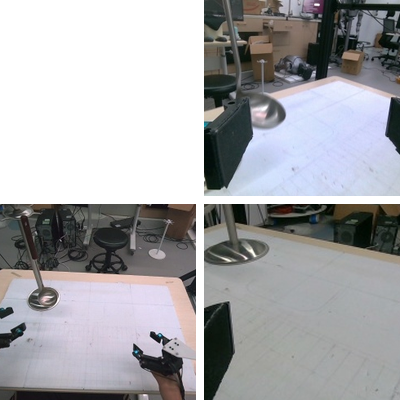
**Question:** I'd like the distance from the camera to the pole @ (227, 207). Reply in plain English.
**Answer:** Looking through the camera, the pole @ (227, 207) is about 48.9 cm away.

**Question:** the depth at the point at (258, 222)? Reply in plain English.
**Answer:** The point at (258, 222) sits 268.4 cm from the camera.

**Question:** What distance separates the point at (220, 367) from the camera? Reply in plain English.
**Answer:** The estimated depth of the point at (220, 367) from the camera is 8.6 cm.

